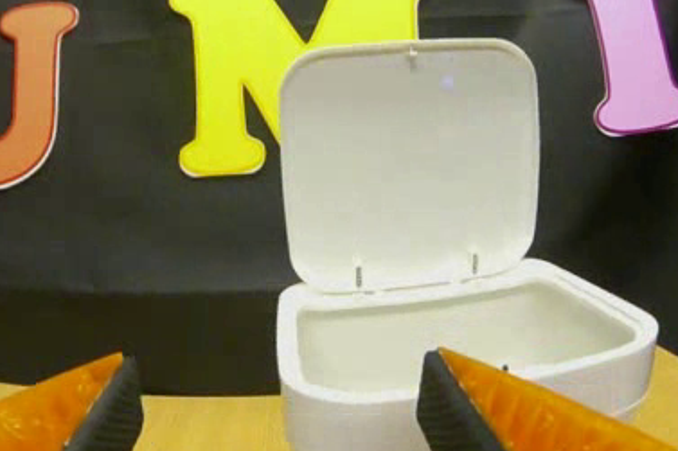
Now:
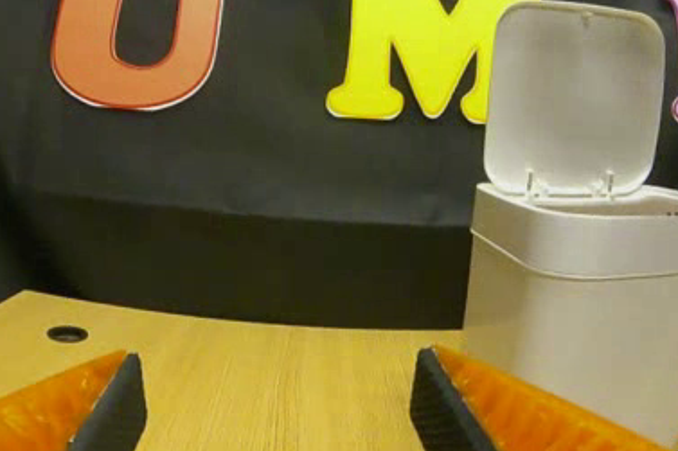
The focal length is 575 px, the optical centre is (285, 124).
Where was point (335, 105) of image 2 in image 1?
[189, 162]
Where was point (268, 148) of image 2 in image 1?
[124, 217]
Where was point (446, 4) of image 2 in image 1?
[303, 31]
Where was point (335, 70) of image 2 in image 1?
[185, 123]
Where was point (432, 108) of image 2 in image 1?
hidden
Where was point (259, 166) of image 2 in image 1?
[117, 236]
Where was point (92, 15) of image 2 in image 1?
out of view
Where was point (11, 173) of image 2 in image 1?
out of view
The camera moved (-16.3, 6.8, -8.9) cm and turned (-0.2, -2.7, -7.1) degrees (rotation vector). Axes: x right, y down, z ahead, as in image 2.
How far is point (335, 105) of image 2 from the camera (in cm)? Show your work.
In image 1: (189, 162)
Lens distortion: small
With the camera's turn undone = (189, 162) rotated by (0.2, 2.7, 7.1) degrees = (213, 149)
Parallax in x = 213 - 335 = -122 px
Pixels from centre = 213 - 285 = -72 px
Depth = (focal length × move right - pixels from centre × move ahead) / parallax = (575 × (-16.3) - (-72) × (-8.9)) / (-122) = (-9372.5 - 640.8) / (-122) = -10013.3 / (-122) = 82.1 cm
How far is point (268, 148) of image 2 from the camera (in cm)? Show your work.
In image 1: (124, 217)
Lens distortion: too large to triangulate
Depth by eye ≈ 80.1 cm
